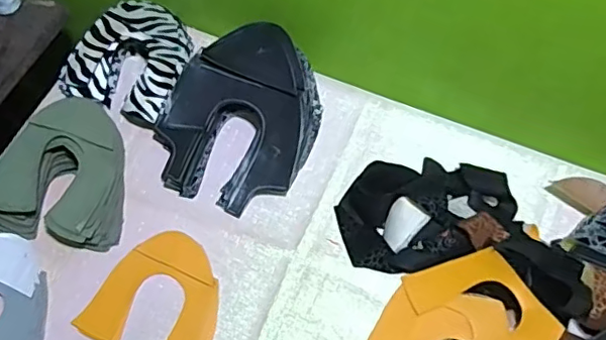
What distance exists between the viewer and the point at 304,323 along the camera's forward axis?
674 millimetres

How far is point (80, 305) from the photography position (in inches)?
26.44

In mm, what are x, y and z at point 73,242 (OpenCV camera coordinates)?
(-289, 91, 692)

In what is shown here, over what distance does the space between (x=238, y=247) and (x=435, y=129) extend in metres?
0.313

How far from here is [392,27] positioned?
0.756 m

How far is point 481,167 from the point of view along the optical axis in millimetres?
772

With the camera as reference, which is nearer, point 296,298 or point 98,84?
point 296,298

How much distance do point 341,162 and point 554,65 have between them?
0.278 meters

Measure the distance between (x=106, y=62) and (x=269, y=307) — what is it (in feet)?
1.341

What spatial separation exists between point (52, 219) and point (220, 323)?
9.48 inches

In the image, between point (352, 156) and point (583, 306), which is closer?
point (583, 306)

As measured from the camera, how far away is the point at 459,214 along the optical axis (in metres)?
0.729

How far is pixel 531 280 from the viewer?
638 millimetres

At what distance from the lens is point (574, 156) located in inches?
31.15

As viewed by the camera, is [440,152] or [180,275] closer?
[180,275]

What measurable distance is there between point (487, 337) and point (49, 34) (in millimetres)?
768

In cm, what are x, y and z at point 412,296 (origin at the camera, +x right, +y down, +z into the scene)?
(12.7, 14.9, 68.3)

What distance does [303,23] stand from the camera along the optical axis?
31.11 inches

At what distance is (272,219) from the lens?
2.424ft

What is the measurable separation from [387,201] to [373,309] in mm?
134

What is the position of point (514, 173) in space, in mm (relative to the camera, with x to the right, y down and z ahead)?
(272, 5, 778)
